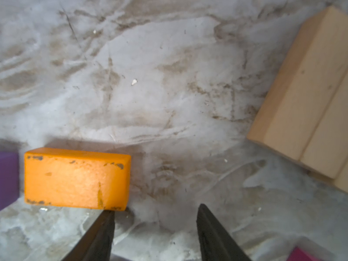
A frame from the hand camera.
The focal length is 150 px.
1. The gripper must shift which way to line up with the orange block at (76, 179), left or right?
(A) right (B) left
(B) left
